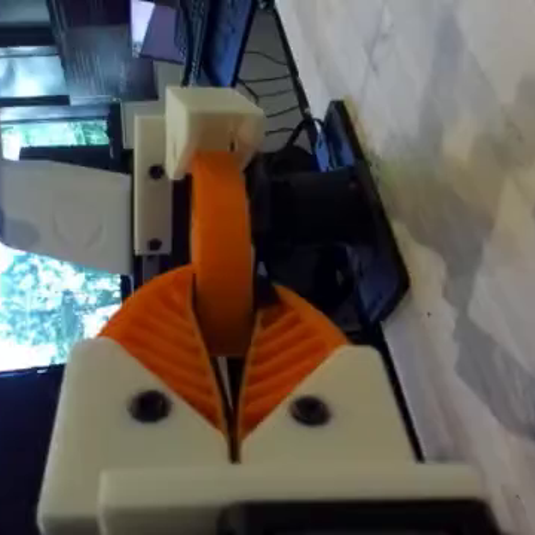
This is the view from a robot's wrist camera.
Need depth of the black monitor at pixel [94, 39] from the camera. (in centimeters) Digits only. 192.7
